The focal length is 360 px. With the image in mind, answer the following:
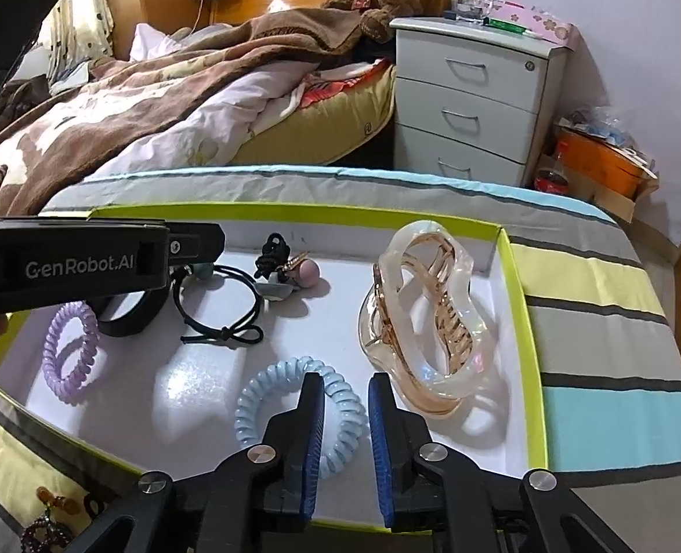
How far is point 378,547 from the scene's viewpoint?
0.344ft

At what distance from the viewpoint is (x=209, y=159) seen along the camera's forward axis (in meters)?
0.571

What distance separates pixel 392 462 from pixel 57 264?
92 millimetres

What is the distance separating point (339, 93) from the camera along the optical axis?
0.811 meters

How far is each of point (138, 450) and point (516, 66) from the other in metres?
0.886

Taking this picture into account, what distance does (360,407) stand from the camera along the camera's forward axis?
14.0cm

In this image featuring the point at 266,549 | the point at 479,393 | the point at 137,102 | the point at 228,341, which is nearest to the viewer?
the point at 266,549

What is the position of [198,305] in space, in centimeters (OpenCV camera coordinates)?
(-8.0, 1.5, 18.9)

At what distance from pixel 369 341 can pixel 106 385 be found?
13.9cm

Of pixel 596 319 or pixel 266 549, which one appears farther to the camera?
pixel 596 319

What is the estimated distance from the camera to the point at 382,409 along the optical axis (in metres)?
0.096

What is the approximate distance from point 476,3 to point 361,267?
108.7 cm

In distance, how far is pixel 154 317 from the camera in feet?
0.593

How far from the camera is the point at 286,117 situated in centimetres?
72.5

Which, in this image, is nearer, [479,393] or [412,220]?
[479,393]

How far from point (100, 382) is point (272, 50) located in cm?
80.3

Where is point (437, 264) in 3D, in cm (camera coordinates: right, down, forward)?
(4.5, -0.6, 16.4)

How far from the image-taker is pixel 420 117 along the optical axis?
0.880 metres

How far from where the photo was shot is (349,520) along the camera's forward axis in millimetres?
112

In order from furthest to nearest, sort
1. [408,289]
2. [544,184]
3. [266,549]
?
1. [544,184]
2. [408,289]
3. [266,549]

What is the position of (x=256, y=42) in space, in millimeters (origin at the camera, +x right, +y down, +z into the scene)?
(-228, -642, 806)

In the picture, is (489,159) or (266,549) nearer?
(266,549)

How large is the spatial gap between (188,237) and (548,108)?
984mm
